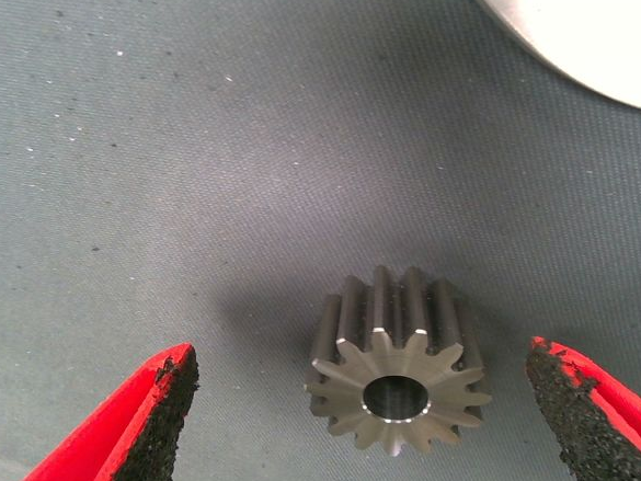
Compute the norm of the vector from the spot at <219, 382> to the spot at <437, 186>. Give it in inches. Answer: Straight line: 3.6 in.
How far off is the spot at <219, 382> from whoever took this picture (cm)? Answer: About 13.3 cm.
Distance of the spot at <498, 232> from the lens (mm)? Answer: About 97 mm.
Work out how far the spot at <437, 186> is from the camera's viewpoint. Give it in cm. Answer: Approximately 9.4 cm.
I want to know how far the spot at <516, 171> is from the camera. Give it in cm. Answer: Somewhere near 9.0 cm.
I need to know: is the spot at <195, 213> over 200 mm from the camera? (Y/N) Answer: N
